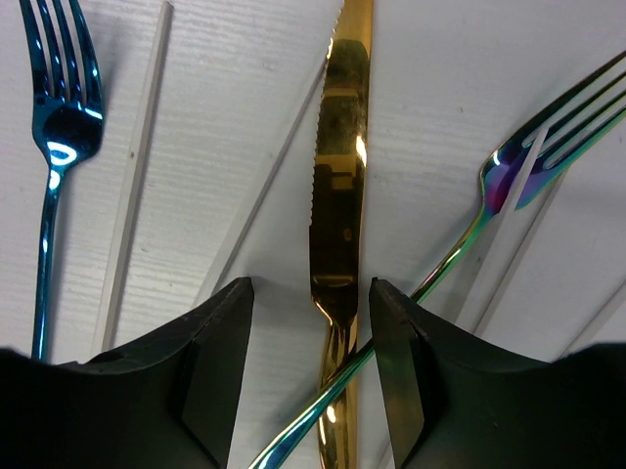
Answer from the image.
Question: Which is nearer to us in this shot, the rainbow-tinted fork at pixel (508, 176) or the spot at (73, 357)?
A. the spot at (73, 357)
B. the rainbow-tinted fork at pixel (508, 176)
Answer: B

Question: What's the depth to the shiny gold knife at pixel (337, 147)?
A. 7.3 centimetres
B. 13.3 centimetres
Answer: B

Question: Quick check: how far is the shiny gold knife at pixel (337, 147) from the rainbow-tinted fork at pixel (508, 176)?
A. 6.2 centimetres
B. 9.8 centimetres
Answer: A

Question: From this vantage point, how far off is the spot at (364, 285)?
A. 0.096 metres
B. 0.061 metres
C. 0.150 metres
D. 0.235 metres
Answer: C

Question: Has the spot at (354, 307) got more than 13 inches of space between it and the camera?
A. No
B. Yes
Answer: A

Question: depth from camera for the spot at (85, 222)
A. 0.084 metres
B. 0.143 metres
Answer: B

